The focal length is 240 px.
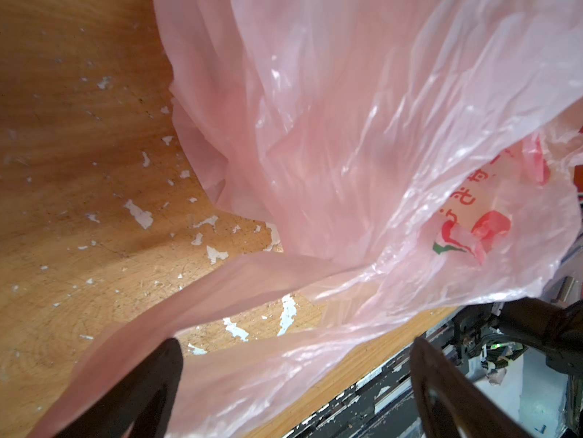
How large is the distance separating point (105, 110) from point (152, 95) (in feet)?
0.089

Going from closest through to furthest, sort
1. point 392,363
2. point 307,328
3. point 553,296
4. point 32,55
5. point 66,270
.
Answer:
point 32,55
point 66,270
point 307,328
point 392,363
point 553,296

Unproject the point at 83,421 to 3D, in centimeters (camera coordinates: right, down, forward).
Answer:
(-5.3, 4.8, 6.3)

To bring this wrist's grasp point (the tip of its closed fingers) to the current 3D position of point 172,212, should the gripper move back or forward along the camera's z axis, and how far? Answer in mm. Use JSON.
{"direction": "forward", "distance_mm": 70}

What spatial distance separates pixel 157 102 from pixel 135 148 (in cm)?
3.0

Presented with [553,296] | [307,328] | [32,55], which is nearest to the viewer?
[32,55]

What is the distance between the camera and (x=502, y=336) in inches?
14.47

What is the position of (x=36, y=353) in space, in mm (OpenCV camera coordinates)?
(-154, 76, 149)

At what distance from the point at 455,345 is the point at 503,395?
0.708 ft

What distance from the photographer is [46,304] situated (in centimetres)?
14.7

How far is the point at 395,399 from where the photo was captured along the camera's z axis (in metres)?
0.315

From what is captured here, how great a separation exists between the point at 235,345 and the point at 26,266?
142mm

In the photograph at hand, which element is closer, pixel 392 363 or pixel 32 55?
pixel 32 55

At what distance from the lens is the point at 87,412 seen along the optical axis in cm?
6.5

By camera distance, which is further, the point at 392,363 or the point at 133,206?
the point at 392,363

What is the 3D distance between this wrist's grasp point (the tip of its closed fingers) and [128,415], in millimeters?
53

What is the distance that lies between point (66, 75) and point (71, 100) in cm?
1.2

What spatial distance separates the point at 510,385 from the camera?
44.8cm

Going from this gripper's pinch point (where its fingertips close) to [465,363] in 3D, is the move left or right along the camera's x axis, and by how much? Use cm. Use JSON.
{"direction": "right", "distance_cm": 25.4}

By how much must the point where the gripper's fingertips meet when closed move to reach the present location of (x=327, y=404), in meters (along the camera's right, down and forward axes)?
(0.038, 0.135, 0.167)

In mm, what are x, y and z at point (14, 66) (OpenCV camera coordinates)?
(-143, -74, 123)

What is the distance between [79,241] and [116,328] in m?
0.059

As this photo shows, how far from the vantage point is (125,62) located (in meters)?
0.142

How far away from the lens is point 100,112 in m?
0.141

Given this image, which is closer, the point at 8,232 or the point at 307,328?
the point at 8,232

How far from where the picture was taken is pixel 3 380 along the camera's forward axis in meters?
0.145

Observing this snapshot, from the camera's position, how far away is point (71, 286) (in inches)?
5.92
